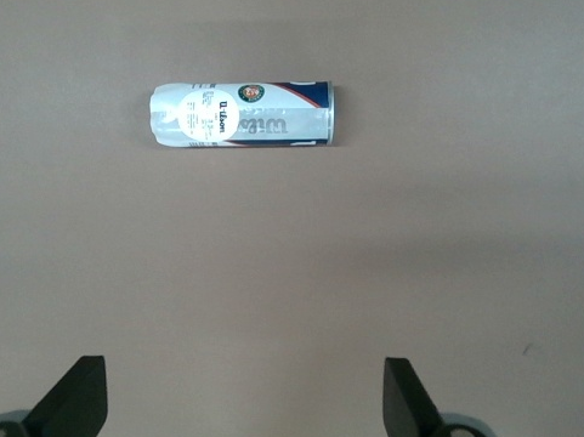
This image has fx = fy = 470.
Q1. Side offset from my fingertips to the can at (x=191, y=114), in meters? No need to be exact. Tell me briefly.
A1. It's 0.08 m left.

Q2. What's the remaining forward stroke to the can, in meters? No need to be exact. Tell me briefly.
A2. Roughly 0.38 m ahead of the tips.

Q3. Up-down offset from the TCP line to the can, per the wrist camera, in meters? No need to be exact. Tell me briefly.
A3. Moving 0.13 m up aligns it.

